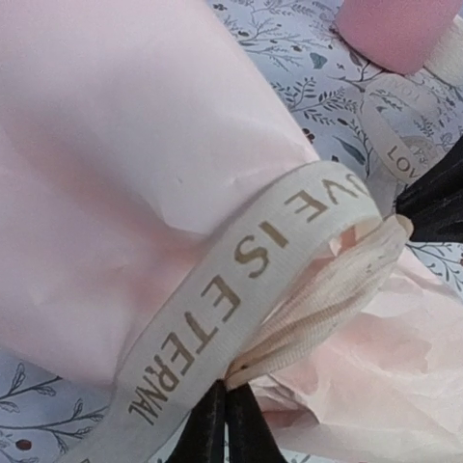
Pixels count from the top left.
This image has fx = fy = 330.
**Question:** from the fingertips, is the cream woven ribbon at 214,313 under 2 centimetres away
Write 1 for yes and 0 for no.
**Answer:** 0

